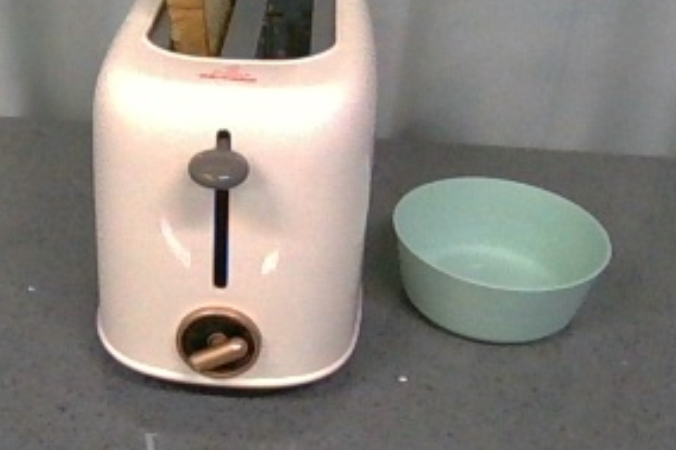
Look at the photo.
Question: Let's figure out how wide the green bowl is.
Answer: About 11.1 centimetres.

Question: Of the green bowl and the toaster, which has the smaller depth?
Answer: The toaster is closer to the camera.

